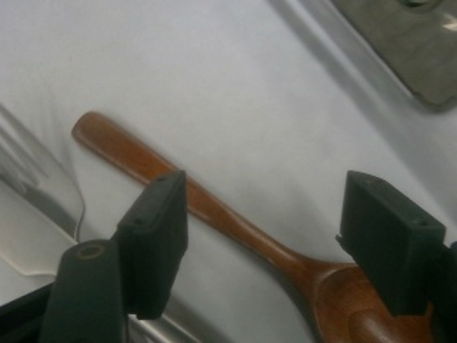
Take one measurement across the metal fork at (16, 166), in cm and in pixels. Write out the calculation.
Actual size: about 2.1 cm
Opposite edges: (3, 181), (39, 143)
Size in the image = sqrt((39 - 3)^2 + (181 - 143)^2) = 52 px
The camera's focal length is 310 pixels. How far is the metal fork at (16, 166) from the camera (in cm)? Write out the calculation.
Distance = focal length * actual size / size in the image = 310 * 2.1 / 52 = 12.5 cm
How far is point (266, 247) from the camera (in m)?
0.127
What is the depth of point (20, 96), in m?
0.141
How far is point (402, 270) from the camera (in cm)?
6.7
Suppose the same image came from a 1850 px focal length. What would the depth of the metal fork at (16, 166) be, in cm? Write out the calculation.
Distance = focal length * actual size / size in the image = 1850 * 2.1 / 52 = 74.7 cm
